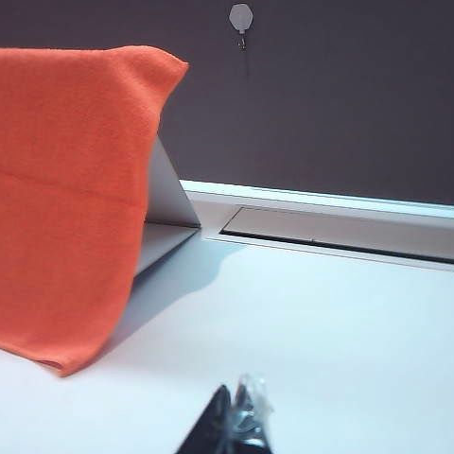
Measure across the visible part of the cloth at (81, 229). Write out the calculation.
Actual span ≈ 25.0 cm
Edges: (81, 50), (81, 368)
Apparent span = 368 - 50 = 318 px
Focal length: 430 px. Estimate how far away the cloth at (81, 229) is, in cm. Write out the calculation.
Depth = focal length * actual span / apparent span = 430 * 25.0 / 318 = 33.8 cm
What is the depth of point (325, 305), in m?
0.411
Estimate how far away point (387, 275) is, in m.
0.463
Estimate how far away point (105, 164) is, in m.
0.346
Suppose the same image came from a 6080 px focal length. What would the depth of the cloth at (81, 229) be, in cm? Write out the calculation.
Depth = focal length * actual span / apparent span = 6080 * 25.0 / 318 = 478.0 cm
